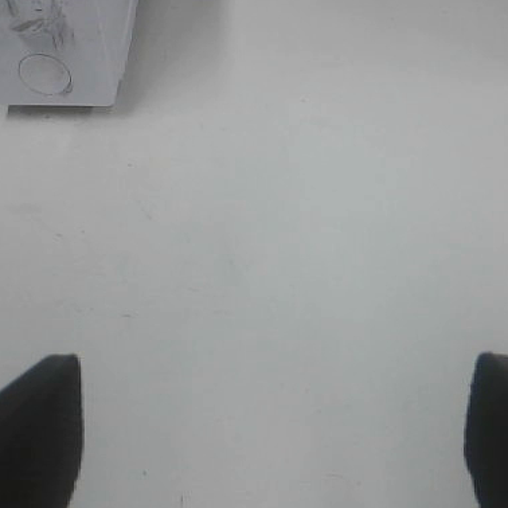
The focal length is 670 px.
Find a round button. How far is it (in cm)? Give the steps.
Position in the image: (45, 73)
Edge pixels: (19, 74), (69, 74)
Apparent size = 69 - 19 = 50 px
True size ~ 3.5 cm
Distance = focal length * true size / apparent size = 670 * 3.5 / 50 = 46.9 cm
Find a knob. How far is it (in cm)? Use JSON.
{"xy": [18, 0], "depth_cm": 42.3}
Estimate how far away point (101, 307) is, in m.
0.410
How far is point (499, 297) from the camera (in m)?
0.423
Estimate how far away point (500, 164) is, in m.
0.504
